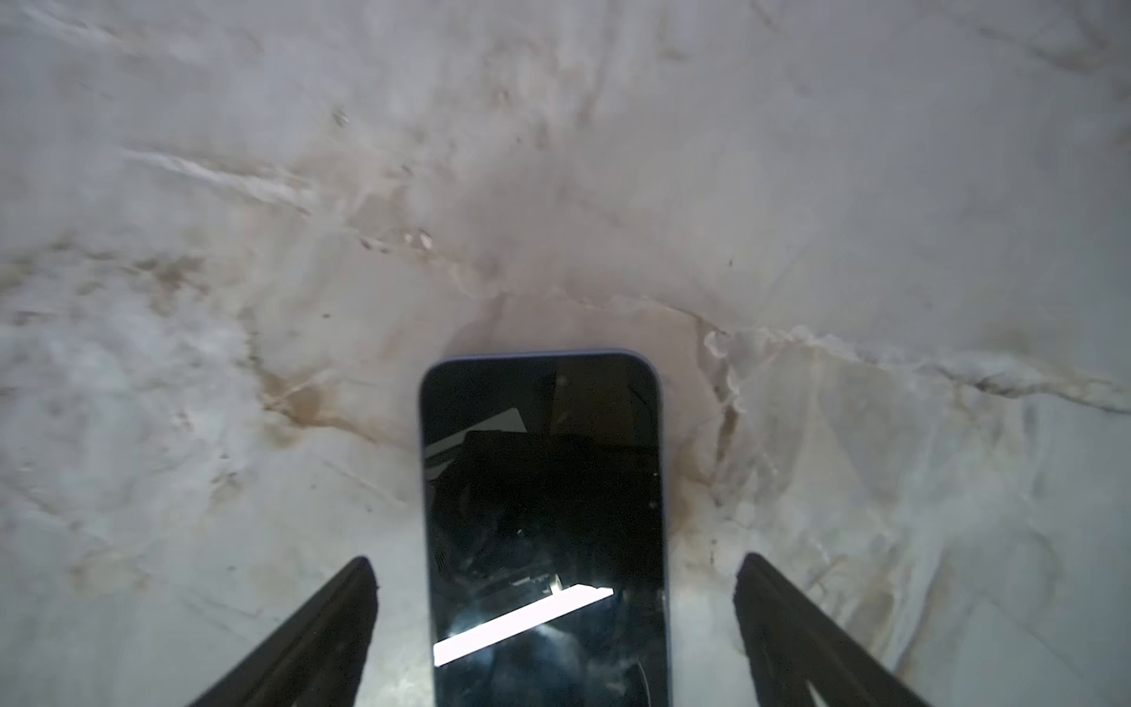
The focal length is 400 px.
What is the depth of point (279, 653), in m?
0.065
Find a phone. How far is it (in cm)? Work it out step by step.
Pixel: (542, 466)
Edges: (425, 535), (665, 527)
Size in the image = sqrt((665 - 425)^2 + (535 - 527)^2) = 240 px
Actual size: about 7.2 cm
Depth = focal length * actual size / size in the image = 400 * 7.2 / 240 = 12.0 cm
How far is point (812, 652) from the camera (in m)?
0.067
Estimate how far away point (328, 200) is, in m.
0.129
